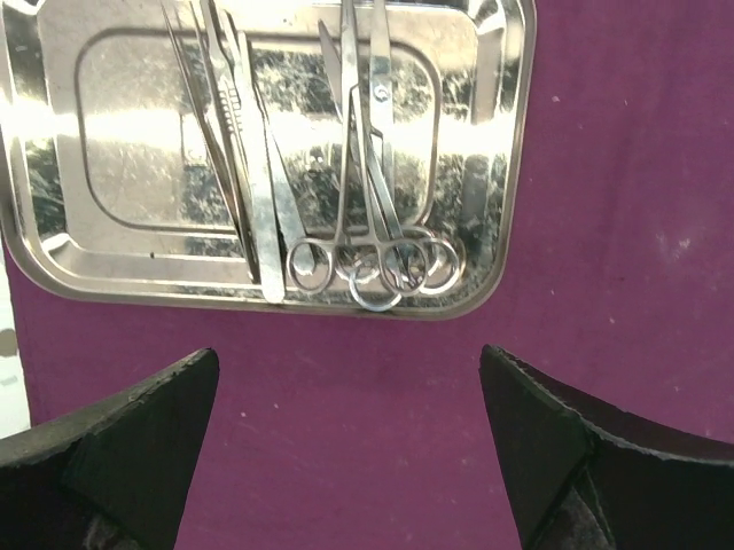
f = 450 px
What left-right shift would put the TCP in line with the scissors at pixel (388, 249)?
right by 1.6 cm
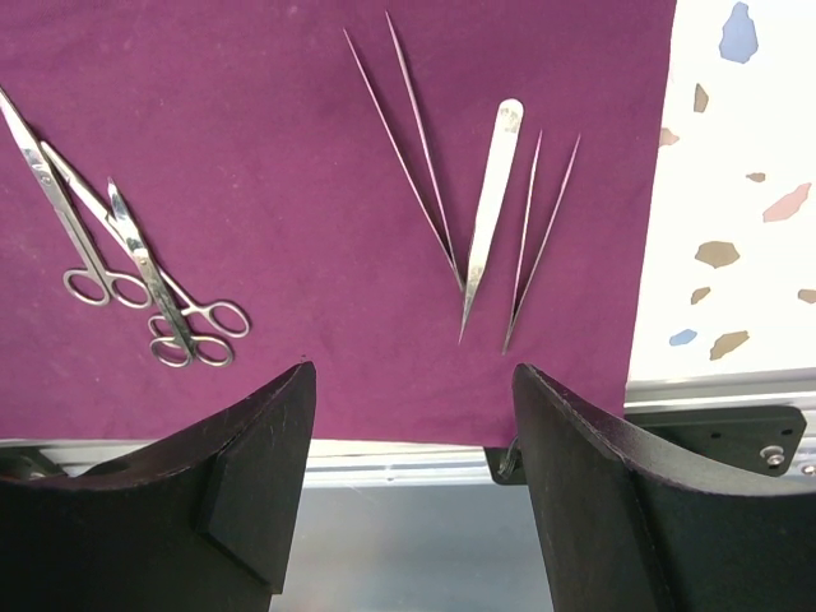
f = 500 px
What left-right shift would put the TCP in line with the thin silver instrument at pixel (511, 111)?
right by 4.0 cm
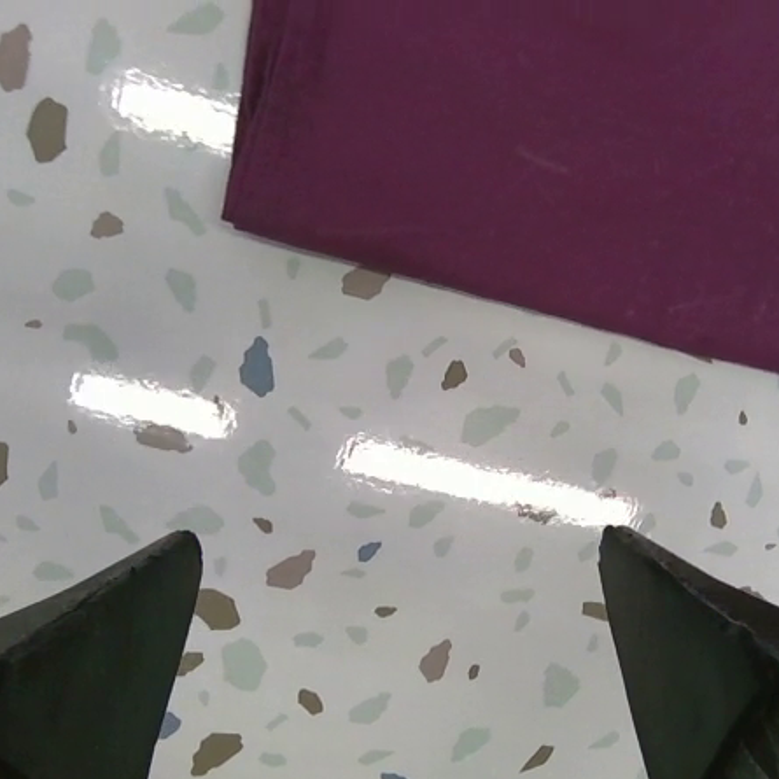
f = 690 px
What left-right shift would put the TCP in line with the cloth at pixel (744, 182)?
right by 12.7 cm
